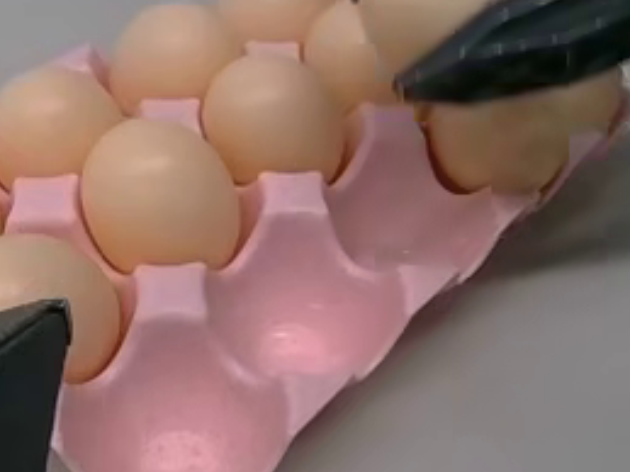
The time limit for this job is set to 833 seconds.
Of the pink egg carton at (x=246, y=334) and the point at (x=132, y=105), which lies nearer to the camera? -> the pink egg carton at (x=246, y=334)
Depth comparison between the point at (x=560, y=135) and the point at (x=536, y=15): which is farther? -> the point at (x=560, y=135)
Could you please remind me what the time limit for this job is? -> The time limit for this job is 833 seconds.
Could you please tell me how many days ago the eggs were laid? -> I'm sorry, but I can't tell from the photo when the eggs were laid.
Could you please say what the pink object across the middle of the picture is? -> It is an egg carton with rounded hollows.
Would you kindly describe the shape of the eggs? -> The eggs are rounded ovals.
